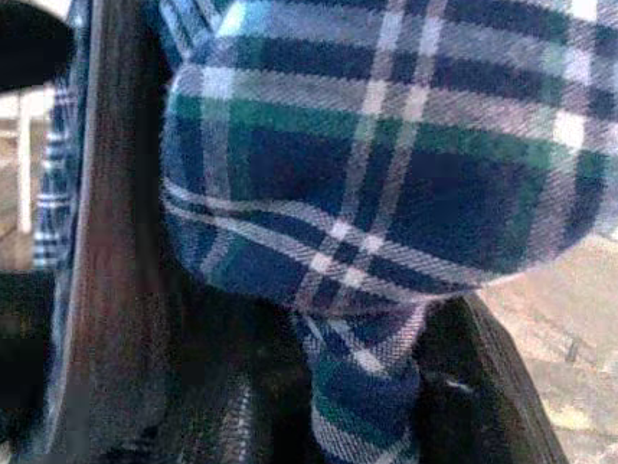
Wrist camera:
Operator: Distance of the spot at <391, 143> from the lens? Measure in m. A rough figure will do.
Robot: 0.06
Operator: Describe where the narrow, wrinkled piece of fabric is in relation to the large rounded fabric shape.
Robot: The narrow, wrinkled piece is directly under the large rounded shape.
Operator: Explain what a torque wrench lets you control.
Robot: It lets you control how much turning force is applied when tightening a bolt or nut.
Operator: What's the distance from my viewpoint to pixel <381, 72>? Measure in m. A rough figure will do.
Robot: 0.06
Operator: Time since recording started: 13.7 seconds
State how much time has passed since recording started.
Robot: 13.7 seconds
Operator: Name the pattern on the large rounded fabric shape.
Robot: plaid
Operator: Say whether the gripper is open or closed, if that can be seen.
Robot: can't tell from this photo
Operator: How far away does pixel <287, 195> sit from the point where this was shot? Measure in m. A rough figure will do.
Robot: 0.06
